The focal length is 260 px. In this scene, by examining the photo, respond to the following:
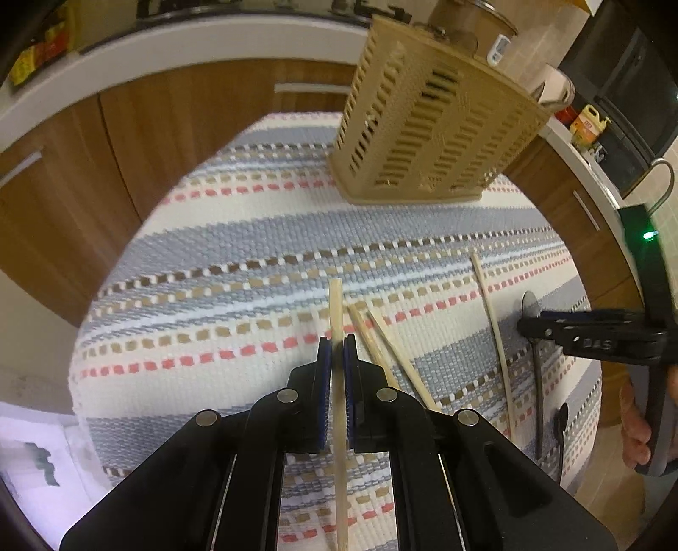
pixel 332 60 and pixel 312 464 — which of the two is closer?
pixel 312 464

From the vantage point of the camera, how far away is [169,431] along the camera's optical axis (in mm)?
107

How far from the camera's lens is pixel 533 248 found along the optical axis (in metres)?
0.26

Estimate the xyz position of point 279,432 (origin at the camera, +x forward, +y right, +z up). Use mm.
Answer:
(66, -17, -45)

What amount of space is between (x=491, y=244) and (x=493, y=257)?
0.054 ft

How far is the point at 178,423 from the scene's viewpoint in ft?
0.36

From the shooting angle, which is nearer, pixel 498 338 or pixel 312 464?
pixel 312 464

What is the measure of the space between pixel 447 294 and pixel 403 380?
7.9cm

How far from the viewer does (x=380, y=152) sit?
0.16m

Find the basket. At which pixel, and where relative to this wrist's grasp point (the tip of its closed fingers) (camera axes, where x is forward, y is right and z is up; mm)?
(428,126), offset (14, 61, 138)

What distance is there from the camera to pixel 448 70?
0.10 m

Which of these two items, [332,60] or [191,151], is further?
[191,151]

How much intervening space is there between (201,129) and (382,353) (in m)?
0.34

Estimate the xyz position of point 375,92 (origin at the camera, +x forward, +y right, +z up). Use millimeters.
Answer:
(134, 24, 121)

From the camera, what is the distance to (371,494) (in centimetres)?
11.8

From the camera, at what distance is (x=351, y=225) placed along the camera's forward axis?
0.649 ft

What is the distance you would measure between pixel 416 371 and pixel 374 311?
50mm

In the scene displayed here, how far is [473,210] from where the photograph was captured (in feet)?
0.83

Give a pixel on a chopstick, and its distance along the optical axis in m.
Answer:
(337, 407), 0.116 m
